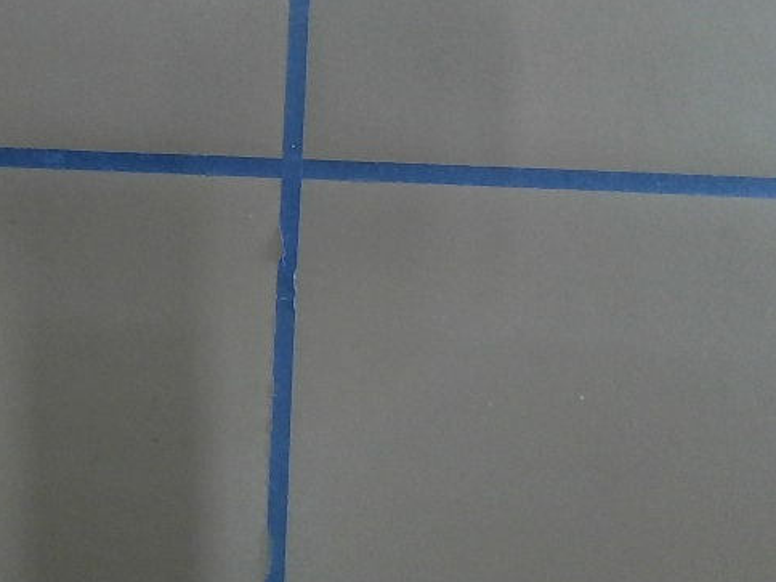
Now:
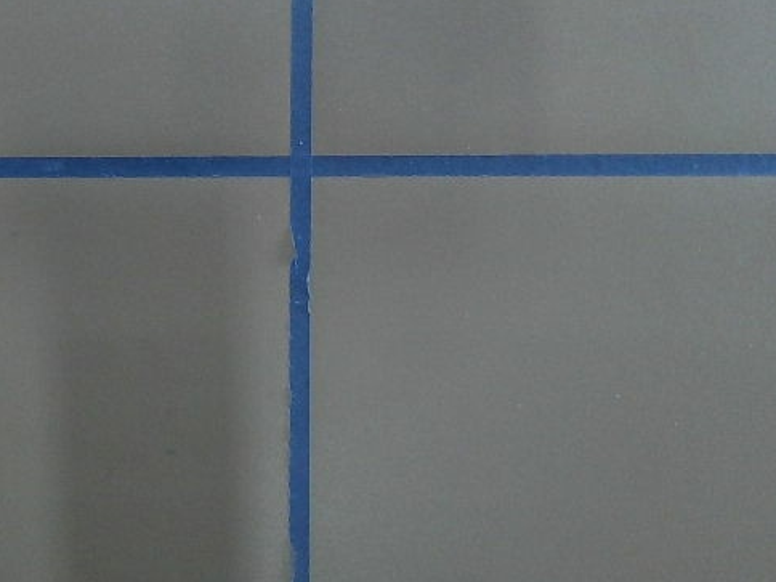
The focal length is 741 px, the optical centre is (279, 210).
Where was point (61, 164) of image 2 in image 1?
[60, 156]
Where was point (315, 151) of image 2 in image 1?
[306, 155]
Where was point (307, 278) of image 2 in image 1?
[293, 275]
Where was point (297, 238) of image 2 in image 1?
[285, 236]
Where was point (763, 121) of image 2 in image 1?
[721, 144]
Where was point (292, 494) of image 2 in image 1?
[271, 484]
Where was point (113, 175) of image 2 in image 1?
[110, 169]
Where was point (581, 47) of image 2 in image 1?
[556, 69]
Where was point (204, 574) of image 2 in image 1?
[181, 562]
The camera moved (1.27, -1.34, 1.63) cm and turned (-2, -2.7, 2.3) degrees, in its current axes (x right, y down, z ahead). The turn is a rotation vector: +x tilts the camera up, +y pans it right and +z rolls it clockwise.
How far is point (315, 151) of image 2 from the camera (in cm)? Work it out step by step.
Same point in image 1: (306, 155)
Lens distortion: small
Without the rotation = (306, 155) rotated by (2, 2.7, -2.3) degrees = (338, 127)
Disparity in y = 127 − 151 = -24 px
Pixels from centre = 127 − 210 = -83 px
Depth = (focal length × move down − pixels from centre × move ahead) / disparity = (741 × (-1.34) − (-83) × 1.63) / (-24) = (-992.94 − (-135.29)) / (-24) = -857.65 / (-24) = 35.7 cm
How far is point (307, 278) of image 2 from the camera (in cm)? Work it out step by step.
Same point in image 1: (293, 275)
Lens distortion: small
Without the rotation = (293, 275) rotated by (2, 2.7, -2.3) degrees = (330, 248)
Disparity in y = 248 − 278 = -30 px
Pixels from centre = 248 − 210 = 38 px
Depth = (focal length × move down − pixels from centre × move ahead) / disparity = (741 × (-1.34) − 38 × 1.63) / (-30) = (-992.94 − 61.94) / (-30) = -1054.88 / (-30) = 35.2 cm
